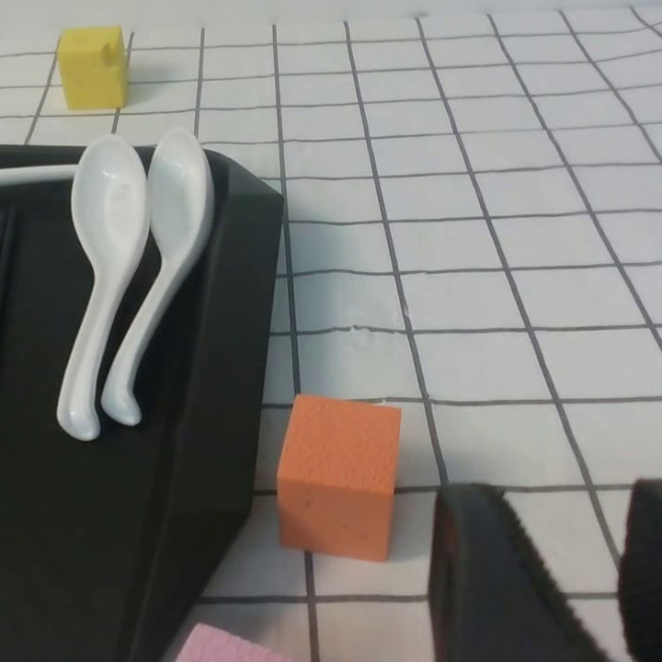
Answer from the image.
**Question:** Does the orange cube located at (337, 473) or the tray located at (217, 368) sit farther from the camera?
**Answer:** Given the orange cube located at (337, 473) and the tray located at (217, 368), the farther one from the lens is the tray.

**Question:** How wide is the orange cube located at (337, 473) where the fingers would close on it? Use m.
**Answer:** The orange cube located at (337, 473) is roughly 0.035m across.

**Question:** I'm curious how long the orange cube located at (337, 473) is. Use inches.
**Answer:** The span of the orange cube located at (337, 473) along its longest direction is 2.0in.

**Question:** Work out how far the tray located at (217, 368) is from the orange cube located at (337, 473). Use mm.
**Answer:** The actual distance between the tray located at (217, 368) and the orange cube located at (337, 473) is close to 72mm.

